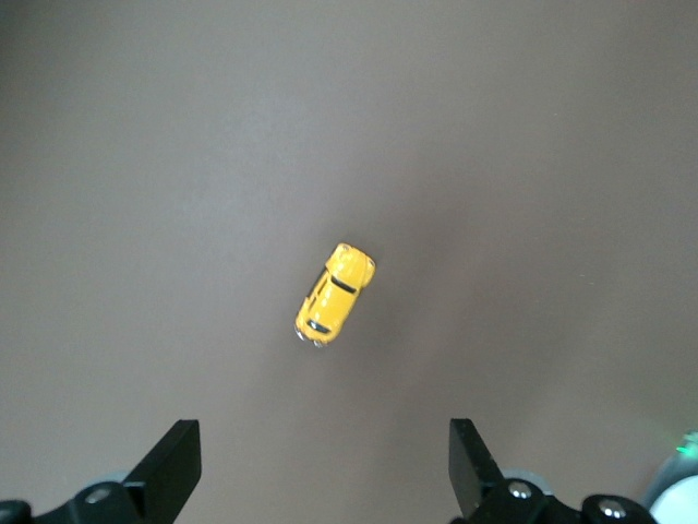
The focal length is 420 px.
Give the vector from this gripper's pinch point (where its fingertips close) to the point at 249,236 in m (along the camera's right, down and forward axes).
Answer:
(-0.096, -0.094, 0.271)

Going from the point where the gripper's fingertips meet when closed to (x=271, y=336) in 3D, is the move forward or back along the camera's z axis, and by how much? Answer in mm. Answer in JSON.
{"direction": "forward", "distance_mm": 288}

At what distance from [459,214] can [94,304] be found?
1.284 feet

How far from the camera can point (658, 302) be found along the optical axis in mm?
500

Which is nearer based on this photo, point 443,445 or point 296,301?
point 296,301

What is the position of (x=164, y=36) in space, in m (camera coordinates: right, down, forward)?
(-0.180, -0.220, 0.401)

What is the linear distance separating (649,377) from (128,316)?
1.987 feet

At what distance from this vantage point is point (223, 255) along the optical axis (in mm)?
435

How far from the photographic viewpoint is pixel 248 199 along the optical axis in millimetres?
430

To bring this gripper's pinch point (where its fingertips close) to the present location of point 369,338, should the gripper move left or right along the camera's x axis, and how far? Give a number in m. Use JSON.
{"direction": "right", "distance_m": 0.029}

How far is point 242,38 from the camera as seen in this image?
0.41 metres

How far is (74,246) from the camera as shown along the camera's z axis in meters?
0.42

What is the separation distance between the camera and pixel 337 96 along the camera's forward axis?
16.81 inches

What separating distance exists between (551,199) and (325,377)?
0.32 m

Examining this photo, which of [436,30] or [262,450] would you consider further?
[262,450]

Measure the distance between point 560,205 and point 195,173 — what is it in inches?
15.46

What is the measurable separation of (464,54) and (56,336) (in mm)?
509

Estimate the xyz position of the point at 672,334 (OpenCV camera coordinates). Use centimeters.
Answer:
(38.9, 8.2, 50.9)

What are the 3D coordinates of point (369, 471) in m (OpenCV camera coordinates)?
(0.019, 0.236, 0.486)

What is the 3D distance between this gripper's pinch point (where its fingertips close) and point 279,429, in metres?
0.33

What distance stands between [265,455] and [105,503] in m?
0.40

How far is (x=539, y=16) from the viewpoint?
44.0 cm

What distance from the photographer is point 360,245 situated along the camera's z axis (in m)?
0.45

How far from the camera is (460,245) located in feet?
1.52
